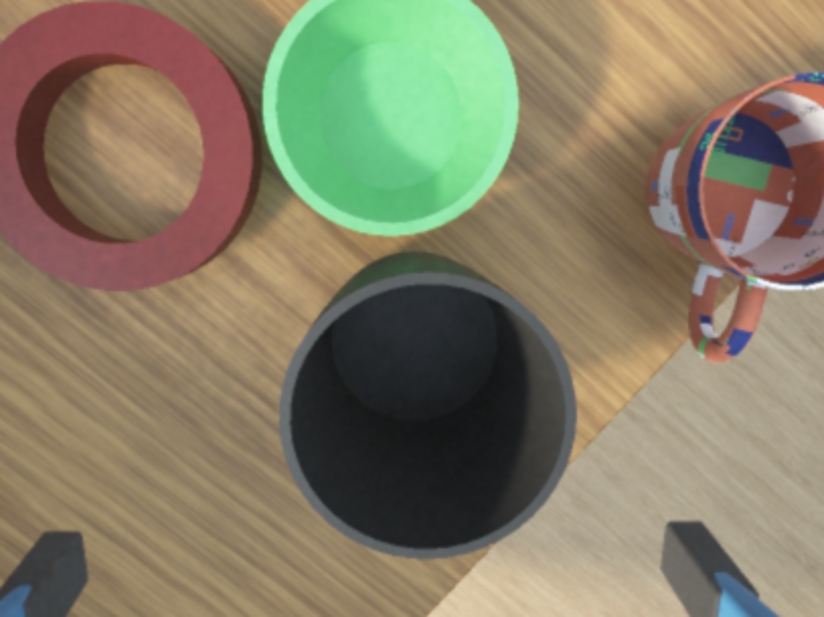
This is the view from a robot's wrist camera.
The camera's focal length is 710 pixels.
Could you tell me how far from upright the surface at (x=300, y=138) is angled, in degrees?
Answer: 25
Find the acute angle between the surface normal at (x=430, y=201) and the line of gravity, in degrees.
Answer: 67
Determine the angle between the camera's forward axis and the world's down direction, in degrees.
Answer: 9
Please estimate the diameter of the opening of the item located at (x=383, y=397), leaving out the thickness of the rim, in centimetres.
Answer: 8.1
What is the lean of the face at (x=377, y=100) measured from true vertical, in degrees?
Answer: 90
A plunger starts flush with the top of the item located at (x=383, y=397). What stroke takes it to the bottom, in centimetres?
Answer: 11.6
